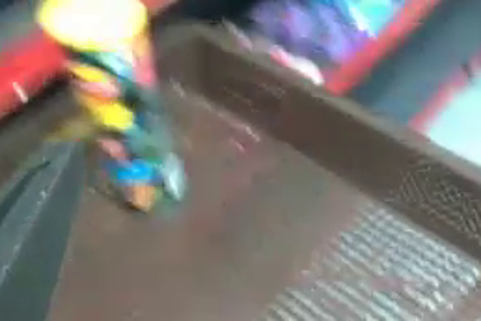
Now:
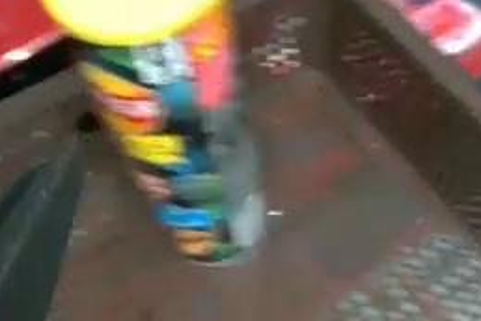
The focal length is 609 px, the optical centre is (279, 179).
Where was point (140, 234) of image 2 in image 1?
[102, 220]
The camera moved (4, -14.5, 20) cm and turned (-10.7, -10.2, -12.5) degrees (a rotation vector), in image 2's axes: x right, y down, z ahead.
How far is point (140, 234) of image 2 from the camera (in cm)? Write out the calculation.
Match in image 1: (102, 220)
Lens distortion: small
With the camera's turn undone = (102, 220) rotated by (10.7, 10.2, 12.5) degrees = (221, 80)
Shift in y = 80 - 234 = -154 px
Pixels from centre = 80 - 179 = -99 px
Depth = (focal length × move down - pixels from centre × move ahead) / shift = (609 × (-14.5) - (-99) × 20) / (-154) = (-8830.5 - (-1980)) / (-154) = -6850.5 / (-154) = 44.5 cm
